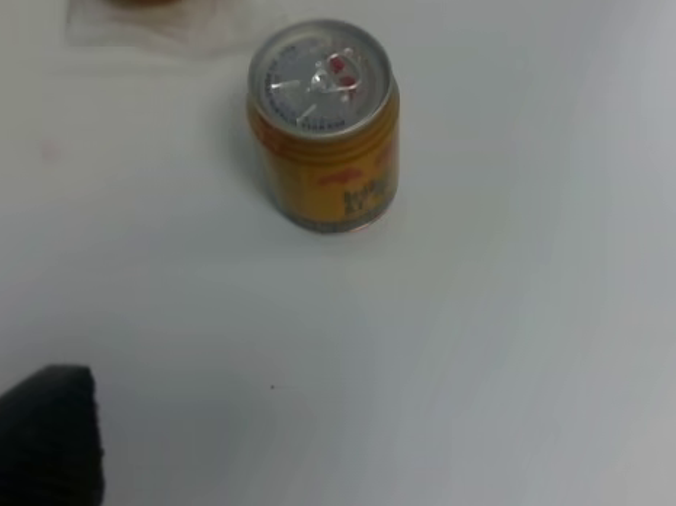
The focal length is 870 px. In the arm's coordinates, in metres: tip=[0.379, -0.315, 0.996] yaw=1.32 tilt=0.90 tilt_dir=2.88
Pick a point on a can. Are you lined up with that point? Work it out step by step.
Can: at (322, 106)
Where the gripper would land, going straight down: below the picture
Offset right in the picture ≈ -0.037 m
Offset up in the picture ≈ 0.182 m
Picture right, in the arm's axes = (cos(yaw), sin(yaw)) = (cos(1.32), sin(1.32)) = (0.248, 0.969)
Picture up, in the arm's axes = (-sin(yaw), cos(yaw)) = (-0.969, 0.248)
Move = offset right · picture right + offset up · picture up = -0.037 · (0.248, 0.969) + 0.182 · (-0.969, 0.248) = (-0.186, 0.009) m
Target = tip + move = (0.379, -0.315) + (-0.186, 0.009) = (0.193, -0.306) m
Length of the move = √((-0.186)² + 0.009²) = 0.186 m
Lined up (within 0.02 m)? 0.186 ≥ 0.02, so no
